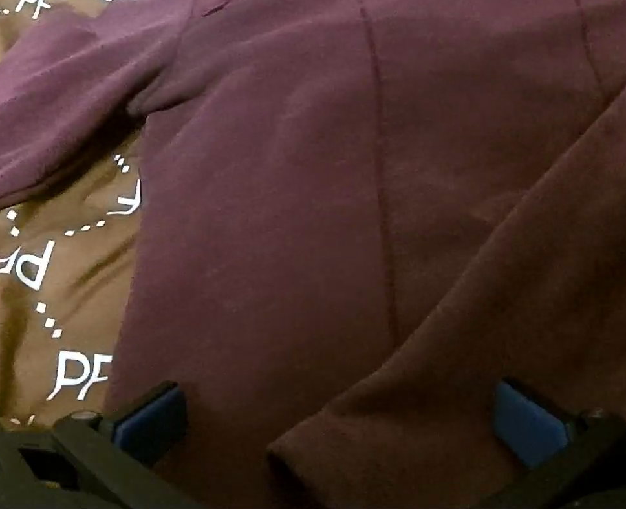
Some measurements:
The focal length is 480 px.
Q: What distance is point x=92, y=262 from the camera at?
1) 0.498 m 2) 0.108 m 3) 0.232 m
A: 3) 0.232 m
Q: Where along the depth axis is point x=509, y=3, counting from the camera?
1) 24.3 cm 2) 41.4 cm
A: 1) 24.3 cm
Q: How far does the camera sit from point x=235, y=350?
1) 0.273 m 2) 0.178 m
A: 2) 0.178 m
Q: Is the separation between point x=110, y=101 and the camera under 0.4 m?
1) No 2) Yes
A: 2) Yes
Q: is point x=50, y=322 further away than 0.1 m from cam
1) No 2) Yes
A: 2) Yes
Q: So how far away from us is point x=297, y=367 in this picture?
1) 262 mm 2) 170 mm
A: 2) 170 mm
